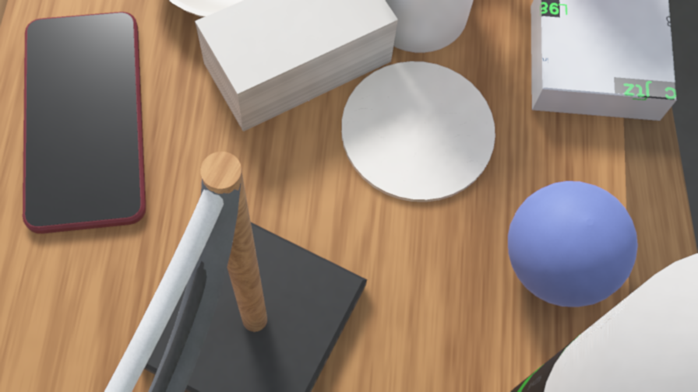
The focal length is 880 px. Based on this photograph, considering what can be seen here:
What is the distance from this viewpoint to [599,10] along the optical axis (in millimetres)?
540

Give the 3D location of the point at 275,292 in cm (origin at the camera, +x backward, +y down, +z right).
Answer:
(-47.7, 5.3, -4.0)

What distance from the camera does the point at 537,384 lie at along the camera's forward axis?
0.340m

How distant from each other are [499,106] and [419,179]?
0.241 feet

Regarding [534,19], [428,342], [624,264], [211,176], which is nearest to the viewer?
[211,176]

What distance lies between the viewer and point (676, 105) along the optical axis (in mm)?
1582

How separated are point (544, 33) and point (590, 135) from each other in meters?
0.068

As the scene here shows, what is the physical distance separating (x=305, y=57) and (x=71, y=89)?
0.145 m

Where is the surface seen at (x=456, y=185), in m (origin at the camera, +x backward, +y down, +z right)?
(-0.517, -0.006, 0.064)

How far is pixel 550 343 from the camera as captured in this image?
0.488 metres

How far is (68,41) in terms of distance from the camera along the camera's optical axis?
538 millimetres

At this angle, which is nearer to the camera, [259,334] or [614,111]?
[259,334]

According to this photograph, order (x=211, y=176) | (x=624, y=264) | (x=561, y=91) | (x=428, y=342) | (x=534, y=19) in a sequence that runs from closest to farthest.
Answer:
(x=211, y=176) → (x=624, y=264) → (x=428, y=342) → (x=561, y=91) → (x=534, y=19)

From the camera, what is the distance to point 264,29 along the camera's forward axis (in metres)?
0.502

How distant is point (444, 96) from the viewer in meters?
0.540

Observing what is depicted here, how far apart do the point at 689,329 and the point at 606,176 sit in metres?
0.309

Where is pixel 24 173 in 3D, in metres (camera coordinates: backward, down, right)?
(-0.504, -0.013, -0.186)

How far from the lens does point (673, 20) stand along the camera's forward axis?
5.415 feet

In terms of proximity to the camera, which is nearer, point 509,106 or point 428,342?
point 428,342

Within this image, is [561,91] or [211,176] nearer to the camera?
[211,176]

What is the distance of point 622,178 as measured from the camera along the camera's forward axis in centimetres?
52.8

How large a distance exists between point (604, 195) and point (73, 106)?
0.308 m

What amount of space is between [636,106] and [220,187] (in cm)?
32.9
